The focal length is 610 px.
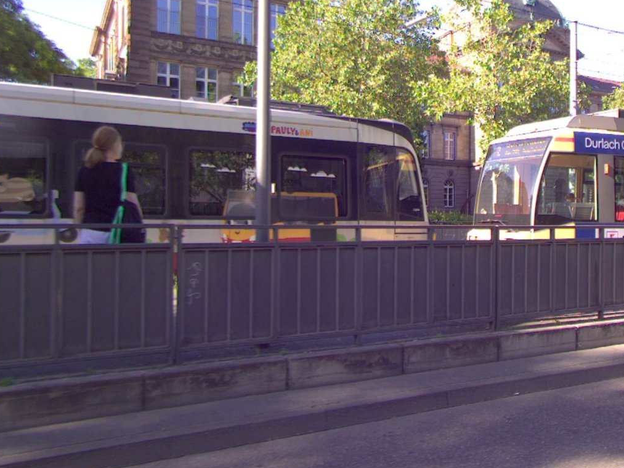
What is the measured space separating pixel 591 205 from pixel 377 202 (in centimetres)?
430

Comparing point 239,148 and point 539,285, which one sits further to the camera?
point 239,148

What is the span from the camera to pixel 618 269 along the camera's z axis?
617 cm

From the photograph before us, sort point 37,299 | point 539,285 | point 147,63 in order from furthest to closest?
point 147,63, point 539,285, point 37,299

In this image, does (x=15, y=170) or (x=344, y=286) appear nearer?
(x=344, y=286)

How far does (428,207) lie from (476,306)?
8.12 meters

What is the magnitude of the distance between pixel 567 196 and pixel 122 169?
11576 millimetres

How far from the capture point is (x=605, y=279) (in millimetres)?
6106

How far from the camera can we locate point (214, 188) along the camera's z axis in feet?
40.0

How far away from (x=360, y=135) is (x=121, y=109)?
451 centimetres

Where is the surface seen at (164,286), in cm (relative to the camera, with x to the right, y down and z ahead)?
(-99, 34, 439)

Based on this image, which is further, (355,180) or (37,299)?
(355,180)

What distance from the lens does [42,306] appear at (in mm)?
4110

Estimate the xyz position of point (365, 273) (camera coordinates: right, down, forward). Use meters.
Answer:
(0.45, 0.31, 4.96)

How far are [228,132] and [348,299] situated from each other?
281 inches

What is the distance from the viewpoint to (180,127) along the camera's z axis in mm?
11131

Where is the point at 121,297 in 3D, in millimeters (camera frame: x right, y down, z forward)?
(-1253, 408, 4329)

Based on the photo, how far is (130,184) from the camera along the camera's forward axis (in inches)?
189

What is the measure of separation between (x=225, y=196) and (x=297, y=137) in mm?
1785

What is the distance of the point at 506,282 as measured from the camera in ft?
18.2

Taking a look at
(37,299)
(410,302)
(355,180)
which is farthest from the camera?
(355,180)

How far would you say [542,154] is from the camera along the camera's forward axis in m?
10.8

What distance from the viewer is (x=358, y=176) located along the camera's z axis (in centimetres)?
1251
